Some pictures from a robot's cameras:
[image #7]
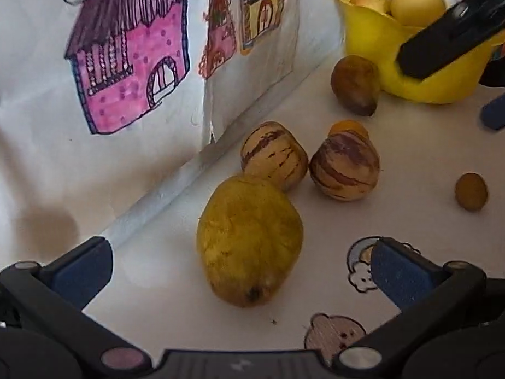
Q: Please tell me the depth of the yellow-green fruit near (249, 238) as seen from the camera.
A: That's 17.7 cm.
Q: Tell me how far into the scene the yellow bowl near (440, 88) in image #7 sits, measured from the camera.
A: Roughly 39.2 cm.
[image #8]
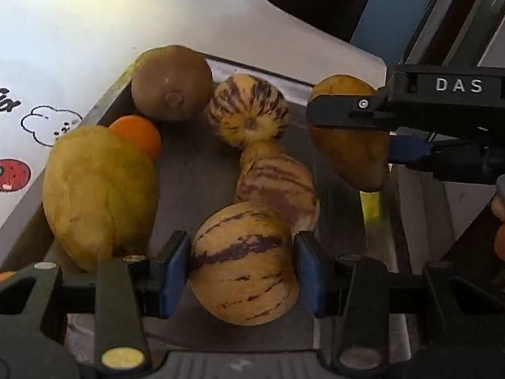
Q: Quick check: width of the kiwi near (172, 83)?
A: About 5.4 cm.
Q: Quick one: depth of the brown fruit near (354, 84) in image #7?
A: The depth is 37.4 cm.
